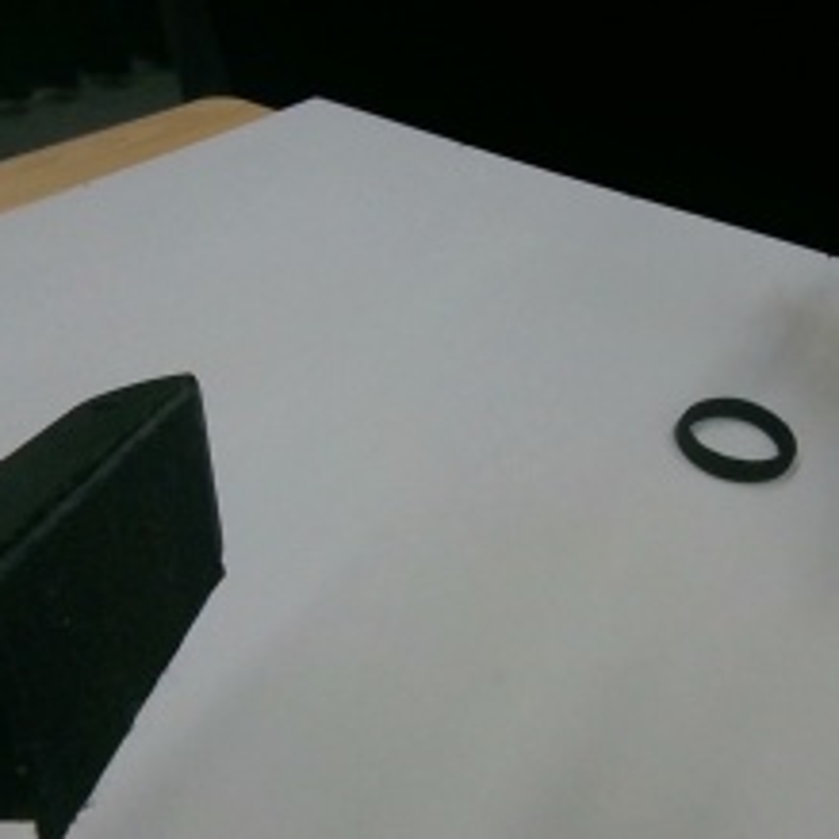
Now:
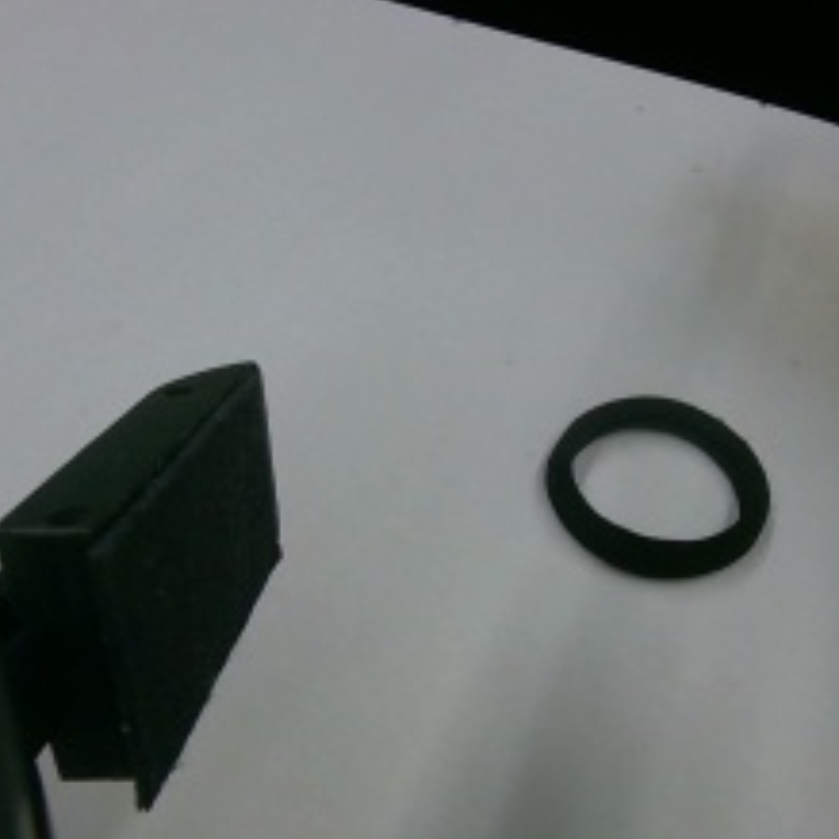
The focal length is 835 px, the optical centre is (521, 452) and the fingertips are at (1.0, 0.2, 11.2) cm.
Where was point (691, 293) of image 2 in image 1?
[764, 357]
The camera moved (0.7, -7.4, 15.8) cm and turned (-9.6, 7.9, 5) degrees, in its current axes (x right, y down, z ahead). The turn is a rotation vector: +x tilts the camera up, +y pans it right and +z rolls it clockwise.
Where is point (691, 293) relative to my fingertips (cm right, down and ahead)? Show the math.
Same point in image 1: (764, 357)
Lens distortion: small
With the camera's turn undone = (764, 357) rotated by (9.6, -7.9, -5) degrees = (634, 200)
Parallax in y = 200 - 293 = -93 px
Pixels from centre = 200 - 452 = -252 px
Depth = (focal length · move down - pixels from centre · move ahead) / parallax = (835 · (-7.4) - (-252) · 15.8) / (-93) = (-6179 - (-3981.6)) / (-93) = -2197.4 / (-93) = 23.6 cm
Right of the camera = (x - centre x) · depth / focal length = (691 - 521) · 23.6 / 835 = 4.8 cm
Down from the camera = (y - centre y) · depth / focal length = (293 - 452) · 23.6 / 835 = -4.5 cm
From the fingertips = (right, down, depth) - fingertips = (4.8, -4.5, 23.6) - (1.0, 0.2, 11.2) = (3.8, -4.7, 12.4) cm
Would the fingertips close on that exact spot? no
